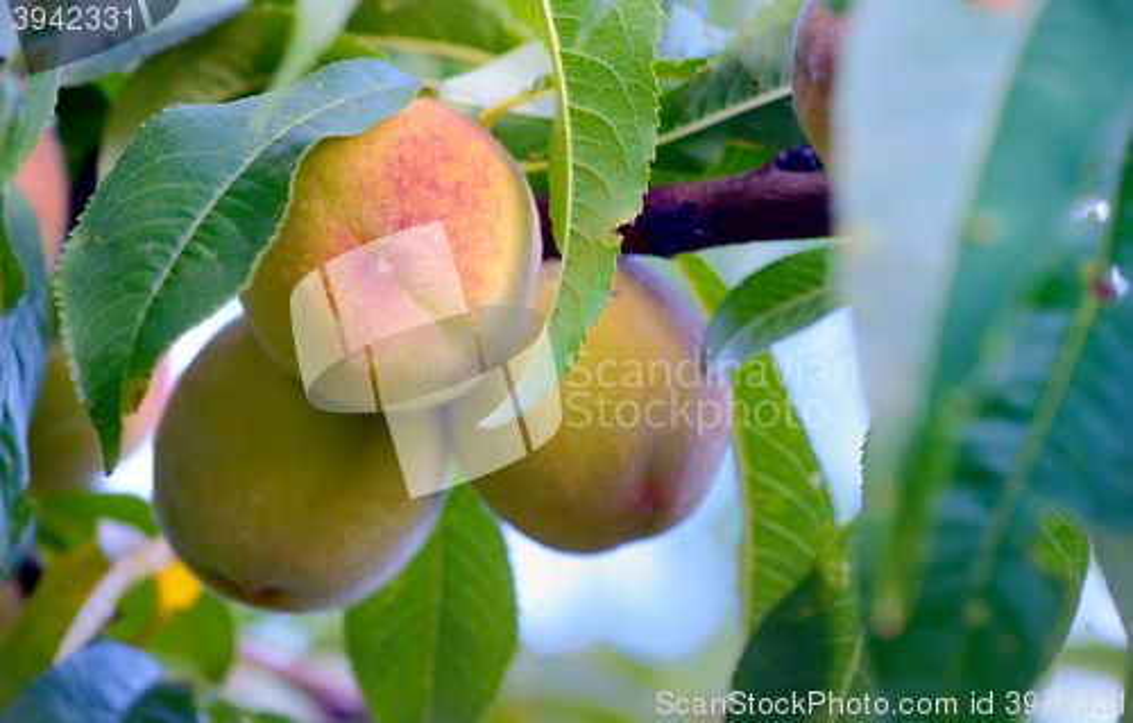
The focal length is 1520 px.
Quick check: width of the peach located at (390, 205)? approx. 64 millimetres
Quick check: width of the narrow pointed leaf located at (193, 223)? approx. 34 millimetres
How far off is the brown branch located at (723, 214) from the peach located at (390, 205)? approx. 98 millimetres
